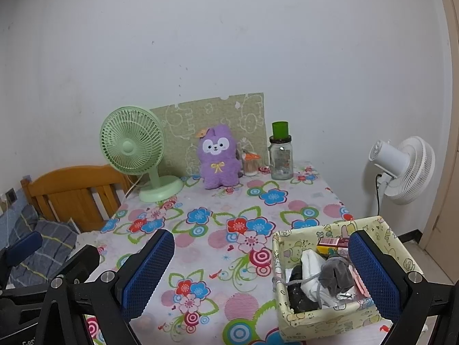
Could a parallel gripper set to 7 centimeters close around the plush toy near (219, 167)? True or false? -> false
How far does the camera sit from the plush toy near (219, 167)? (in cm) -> 68 centimeters
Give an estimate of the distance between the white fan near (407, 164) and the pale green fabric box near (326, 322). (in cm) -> 73 centimeters
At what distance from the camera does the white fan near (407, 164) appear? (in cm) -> 68 centimeters
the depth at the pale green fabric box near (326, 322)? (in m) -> 0.19 meters
